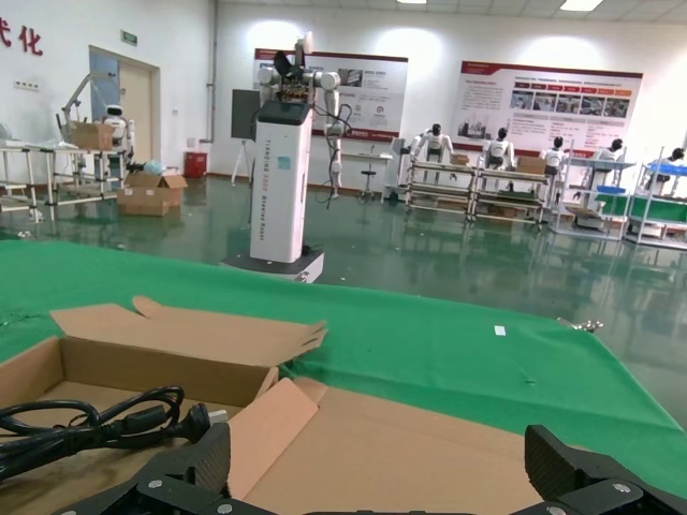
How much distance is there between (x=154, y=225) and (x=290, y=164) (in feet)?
8.29

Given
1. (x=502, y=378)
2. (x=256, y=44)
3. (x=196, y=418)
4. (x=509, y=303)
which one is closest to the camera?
(x=196, y=418)

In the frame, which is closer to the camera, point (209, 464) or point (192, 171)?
point (209, 464)

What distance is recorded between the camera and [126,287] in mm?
747

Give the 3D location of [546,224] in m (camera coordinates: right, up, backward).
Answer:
(2.727, 0.479, -5.678)

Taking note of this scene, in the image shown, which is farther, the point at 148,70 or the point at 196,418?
the point at 148,70

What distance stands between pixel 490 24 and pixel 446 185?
2.35 meters

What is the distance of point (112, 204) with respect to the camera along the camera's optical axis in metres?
5.01

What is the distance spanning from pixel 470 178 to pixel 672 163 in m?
2.32

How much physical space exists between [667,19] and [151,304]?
7.29 metres

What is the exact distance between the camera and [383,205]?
6.19m

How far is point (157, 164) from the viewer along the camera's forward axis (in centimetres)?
500.8

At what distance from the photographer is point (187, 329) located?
0.59 m

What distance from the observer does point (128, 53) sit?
5621 millimetres

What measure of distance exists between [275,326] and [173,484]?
528mm

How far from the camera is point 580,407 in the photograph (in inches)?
19.45

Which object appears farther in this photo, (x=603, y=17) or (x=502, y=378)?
(x=603, y=17)

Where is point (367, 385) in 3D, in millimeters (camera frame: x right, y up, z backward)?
(26, -152, -508)

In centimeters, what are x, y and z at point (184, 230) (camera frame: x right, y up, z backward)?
(-166.0, 30.7, -430.9)

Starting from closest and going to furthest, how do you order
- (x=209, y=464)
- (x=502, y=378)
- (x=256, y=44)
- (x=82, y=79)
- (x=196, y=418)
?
(x=209, y=464) < (x=196, y=418) < (x=502, y=378) < (x=82, y=79) < (x=256, y=44)

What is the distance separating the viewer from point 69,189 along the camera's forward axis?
15.712 feet

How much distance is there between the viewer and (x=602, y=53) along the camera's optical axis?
566.4cm

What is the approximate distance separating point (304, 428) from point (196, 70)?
7.46 meters
